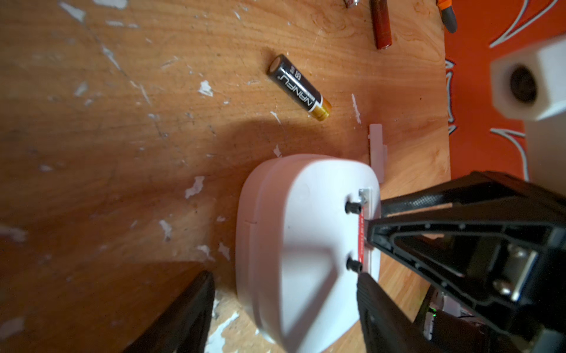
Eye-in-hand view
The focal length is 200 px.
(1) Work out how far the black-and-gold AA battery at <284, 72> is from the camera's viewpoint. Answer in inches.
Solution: approximately 4.4 in
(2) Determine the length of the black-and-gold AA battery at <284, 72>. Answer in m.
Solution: approximately 0.050 m
